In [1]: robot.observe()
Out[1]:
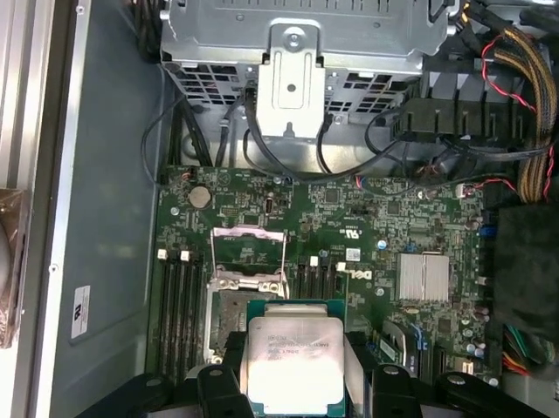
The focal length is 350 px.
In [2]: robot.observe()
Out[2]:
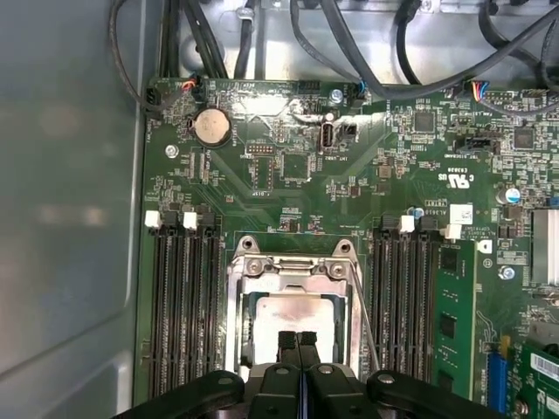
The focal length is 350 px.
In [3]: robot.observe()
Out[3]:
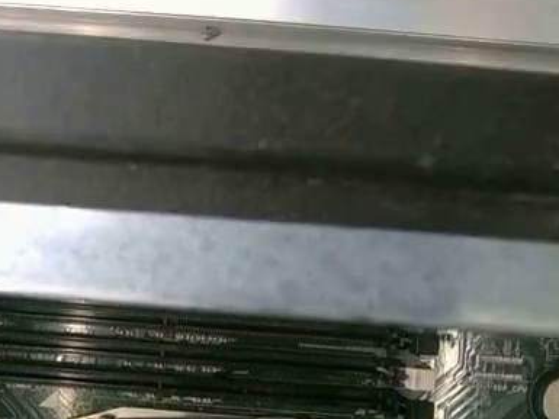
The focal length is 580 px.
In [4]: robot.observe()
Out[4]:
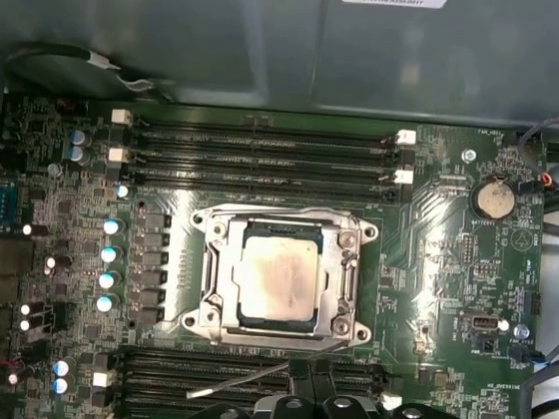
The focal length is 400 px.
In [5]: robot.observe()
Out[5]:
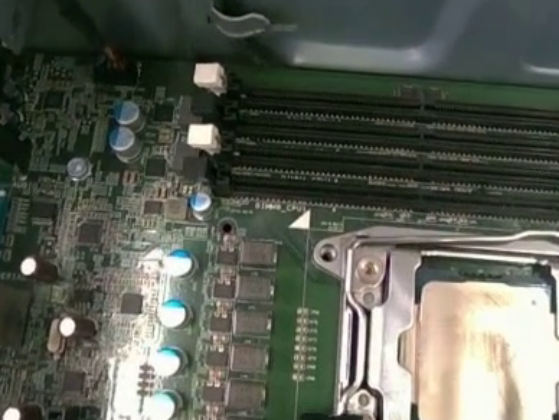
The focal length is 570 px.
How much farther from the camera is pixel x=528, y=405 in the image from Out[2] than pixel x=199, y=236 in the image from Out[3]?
0.127 m

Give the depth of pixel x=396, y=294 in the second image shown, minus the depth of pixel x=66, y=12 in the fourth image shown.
0.050 m

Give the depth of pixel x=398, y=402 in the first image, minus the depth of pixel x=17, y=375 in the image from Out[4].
-0.110 m

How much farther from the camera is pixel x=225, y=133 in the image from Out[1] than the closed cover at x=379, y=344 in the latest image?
0.177 m

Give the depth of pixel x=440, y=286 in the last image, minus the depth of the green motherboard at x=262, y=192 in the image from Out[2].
-0.032 m

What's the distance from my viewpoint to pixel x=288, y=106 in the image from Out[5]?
about 0.186 m

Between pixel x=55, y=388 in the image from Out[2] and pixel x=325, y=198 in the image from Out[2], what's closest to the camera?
pixel x=55, y=388 in the image from Out[2]

